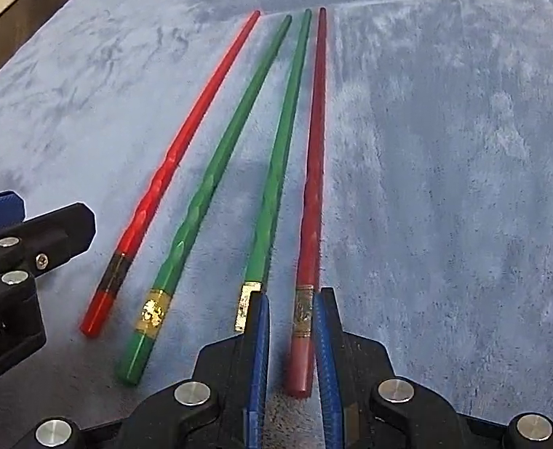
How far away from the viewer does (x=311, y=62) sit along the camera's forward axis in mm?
244

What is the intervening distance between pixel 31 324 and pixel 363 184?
0.140 metres

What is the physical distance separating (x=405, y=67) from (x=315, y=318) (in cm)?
16.5

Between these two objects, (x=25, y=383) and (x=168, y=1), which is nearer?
(x=25, y=383)

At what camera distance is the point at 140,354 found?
0.535 feet

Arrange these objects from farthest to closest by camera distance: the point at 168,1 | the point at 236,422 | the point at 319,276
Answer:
the point at 168,1
the point at 319,276
the point at 236,422

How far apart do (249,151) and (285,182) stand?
1.15 inches

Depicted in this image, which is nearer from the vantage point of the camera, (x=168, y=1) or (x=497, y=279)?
(x=497, y=279)

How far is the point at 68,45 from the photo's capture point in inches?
14.10

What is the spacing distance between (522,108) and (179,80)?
20.1cm

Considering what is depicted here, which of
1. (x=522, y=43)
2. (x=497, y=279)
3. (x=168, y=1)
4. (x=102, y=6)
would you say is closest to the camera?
(x=497, y=279)

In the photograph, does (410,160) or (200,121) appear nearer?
(410,160)

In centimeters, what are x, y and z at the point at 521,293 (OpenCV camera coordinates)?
(8.6, 2.5, 14.1)

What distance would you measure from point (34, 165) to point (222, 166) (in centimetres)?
14.1

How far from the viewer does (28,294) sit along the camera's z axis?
88 mm

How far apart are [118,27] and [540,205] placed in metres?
0.354

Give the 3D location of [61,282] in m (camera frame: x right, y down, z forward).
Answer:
(-0.103, 0.029, 0.198)

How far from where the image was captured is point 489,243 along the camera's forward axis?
15.6cm

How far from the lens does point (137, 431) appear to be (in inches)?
2.72

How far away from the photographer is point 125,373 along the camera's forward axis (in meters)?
0.159

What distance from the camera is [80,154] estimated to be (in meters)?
0.252

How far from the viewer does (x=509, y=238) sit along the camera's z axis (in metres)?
0.154

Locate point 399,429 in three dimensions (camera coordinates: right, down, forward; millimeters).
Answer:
(22, 37, 73)
